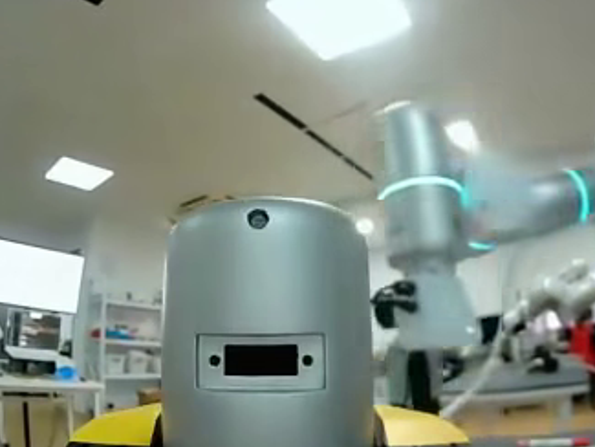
Question: Find the distance between the point at [590, 237] and the camera. Reply in plain English.
Answer: The point at [590, 237] sits 3.85 m from the camera.

Question: How far is the point at [434, 369] from where the picture was taken? Reply in plain English.
Answer: The point at [434, 369] lies at roughly 0.39 m from the camera.

Question: Estimate the distance between the camera and the point at [270, 116]. Reply in plain English.
Answer: The camera sees the point at [270, 116] at a depth of 2.93 m.

Question: Can you measure the point at [176, 103] to the point at [434, 369]? Reply in plain English.
Answer: The distance of the point at [176, 103] from the point at [434, 369] is about 2.72 m.

Question: How far from the camera would you say the point at [434, 119] is? Reply in plain English.
Answer: In this image, the depth of the point at [434, 119] is roughly 0.43 m.

